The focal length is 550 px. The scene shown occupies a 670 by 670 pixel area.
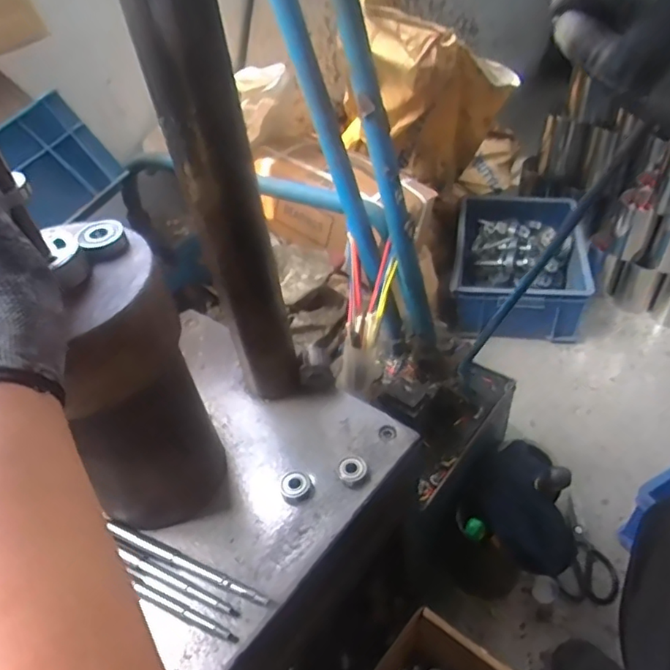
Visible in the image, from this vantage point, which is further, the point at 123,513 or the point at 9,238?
the point at 123,513

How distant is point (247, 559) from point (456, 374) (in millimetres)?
391

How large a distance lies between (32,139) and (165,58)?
334 millimetres

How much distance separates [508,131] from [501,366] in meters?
0.740

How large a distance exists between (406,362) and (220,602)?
0.408 metres

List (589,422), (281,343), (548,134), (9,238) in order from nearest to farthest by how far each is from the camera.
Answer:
(9,238)
(281,343)
(589,422)
(548,134)

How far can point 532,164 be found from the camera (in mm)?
1551

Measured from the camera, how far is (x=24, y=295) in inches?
11.71

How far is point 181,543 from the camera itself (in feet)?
1.678

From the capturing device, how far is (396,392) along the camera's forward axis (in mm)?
726

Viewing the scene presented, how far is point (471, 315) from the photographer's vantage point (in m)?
1.237

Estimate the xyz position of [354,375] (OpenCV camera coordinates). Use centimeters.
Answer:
(2.5, 5.2, 67.9)

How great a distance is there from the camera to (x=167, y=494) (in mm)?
498

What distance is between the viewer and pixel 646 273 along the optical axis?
1.235 m

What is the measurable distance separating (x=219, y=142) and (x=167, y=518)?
34.2 cm

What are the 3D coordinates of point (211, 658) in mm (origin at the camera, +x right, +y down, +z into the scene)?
(-103, 269, 442)

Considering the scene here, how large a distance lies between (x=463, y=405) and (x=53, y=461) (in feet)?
1.873

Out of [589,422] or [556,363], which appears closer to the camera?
[589,422]

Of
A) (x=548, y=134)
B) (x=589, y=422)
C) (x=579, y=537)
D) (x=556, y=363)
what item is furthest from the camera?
(x=548, y=134)

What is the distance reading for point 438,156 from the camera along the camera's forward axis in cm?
124.4

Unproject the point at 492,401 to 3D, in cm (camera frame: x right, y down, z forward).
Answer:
(24.7, 10.5, 84.2)

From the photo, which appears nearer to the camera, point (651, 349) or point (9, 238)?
point (9, 238)

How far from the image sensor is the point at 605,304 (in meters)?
1.318
